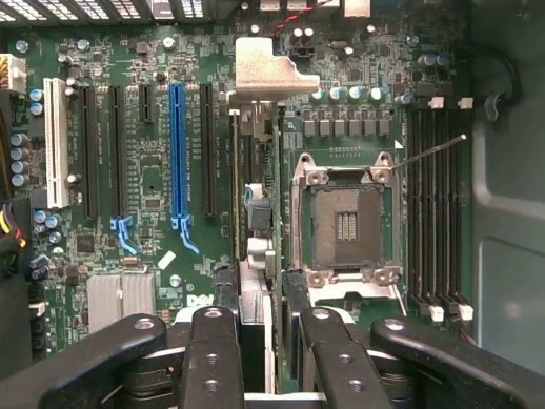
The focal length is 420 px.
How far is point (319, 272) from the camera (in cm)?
28.6
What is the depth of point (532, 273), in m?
0.241
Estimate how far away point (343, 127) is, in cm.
28.2
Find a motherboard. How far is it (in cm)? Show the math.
Position in the image: (162, 178)
Opposite edges: (15, 189), (469, 150)
Size in the image = √((469 − 15)² + (189 − 150)²) = 456 px
Actual size ≈ 31.9 cm
Distance = focal length × actual size ÷ size in the image = 420 × 31.9 ÷ 456 = 29.4 cm
